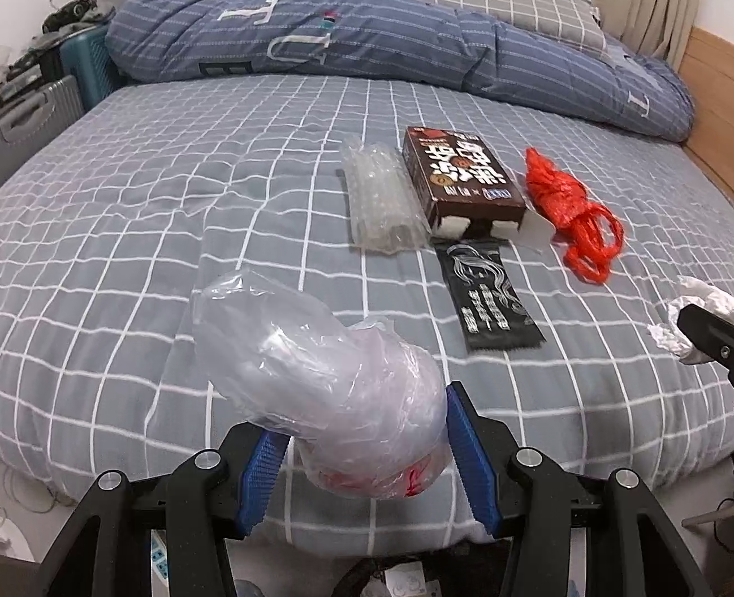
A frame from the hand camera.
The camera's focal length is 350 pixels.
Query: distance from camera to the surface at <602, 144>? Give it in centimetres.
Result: around 65.8 cm
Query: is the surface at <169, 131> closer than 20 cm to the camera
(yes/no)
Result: no
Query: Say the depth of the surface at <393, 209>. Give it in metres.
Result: around 0.275 m
